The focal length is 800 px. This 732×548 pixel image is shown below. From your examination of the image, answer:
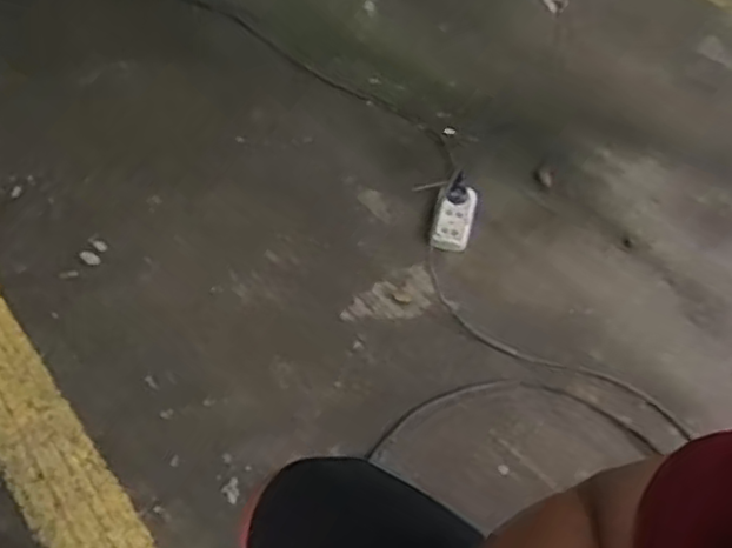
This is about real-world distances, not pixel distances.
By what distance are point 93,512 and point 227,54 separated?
82.0 centimetres

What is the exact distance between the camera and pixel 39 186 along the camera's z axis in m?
1.243

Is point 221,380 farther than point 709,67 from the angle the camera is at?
No

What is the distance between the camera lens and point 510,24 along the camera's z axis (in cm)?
155.3

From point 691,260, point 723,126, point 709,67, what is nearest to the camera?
point 691,260

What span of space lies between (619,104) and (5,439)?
3.987 ft

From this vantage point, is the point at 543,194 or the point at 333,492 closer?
the point at 333,492

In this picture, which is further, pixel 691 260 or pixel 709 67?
pixel 709 67

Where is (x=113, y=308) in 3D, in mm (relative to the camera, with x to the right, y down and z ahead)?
(-352, 49, 1122)

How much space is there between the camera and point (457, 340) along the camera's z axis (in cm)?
112.5

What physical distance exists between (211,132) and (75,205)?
0.825 feet

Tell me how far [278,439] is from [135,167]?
0.527 m

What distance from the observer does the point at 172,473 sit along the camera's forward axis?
98.1cm

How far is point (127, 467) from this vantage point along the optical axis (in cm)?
98.8

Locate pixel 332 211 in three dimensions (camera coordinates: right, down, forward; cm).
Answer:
(-5.3, -10.0, 127.0)

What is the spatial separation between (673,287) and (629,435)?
0.290m

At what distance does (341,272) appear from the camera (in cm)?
119.7

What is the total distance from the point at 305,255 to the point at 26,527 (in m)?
0.521

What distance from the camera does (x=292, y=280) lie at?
3.852 feet

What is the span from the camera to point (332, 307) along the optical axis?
1157 millimetres

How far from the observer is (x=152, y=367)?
1070 mm

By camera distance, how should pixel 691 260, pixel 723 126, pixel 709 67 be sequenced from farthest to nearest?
pixel 709 67, pixel 723 126, pixel 691 260

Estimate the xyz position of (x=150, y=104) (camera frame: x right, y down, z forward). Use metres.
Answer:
(-0.351, -0.276, 1.307)
